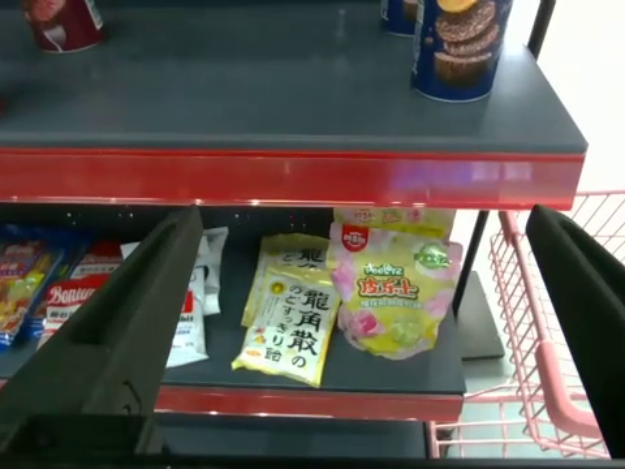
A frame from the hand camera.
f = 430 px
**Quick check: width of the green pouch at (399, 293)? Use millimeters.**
approximately 152 mm

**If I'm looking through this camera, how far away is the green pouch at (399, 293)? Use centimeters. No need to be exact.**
approximately 57 cm

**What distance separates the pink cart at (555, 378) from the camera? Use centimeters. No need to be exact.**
approximately 39 cm

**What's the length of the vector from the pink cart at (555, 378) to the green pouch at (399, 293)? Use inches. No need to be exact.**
approximately 9 in

